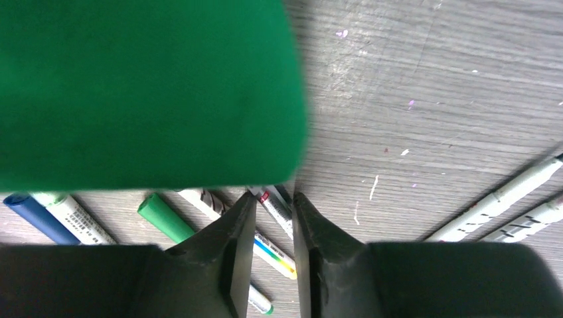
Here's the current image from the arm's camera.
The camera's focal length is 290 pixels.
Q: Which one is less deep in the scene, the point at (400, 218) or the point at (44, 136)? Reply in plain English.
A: Looks like the point at (44, 136).
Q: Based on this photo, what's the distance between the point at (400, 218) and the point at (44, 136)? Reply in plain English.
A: Roughly 0.18 meters.
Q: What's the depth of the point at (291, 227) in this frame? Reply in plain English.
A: Maybe 0.15 meters.
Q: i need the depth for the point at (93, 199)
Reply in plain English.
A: 0.15 meters or so.
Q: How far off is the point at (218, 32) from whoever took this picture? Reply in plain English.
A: Roughly 0.10 meters.
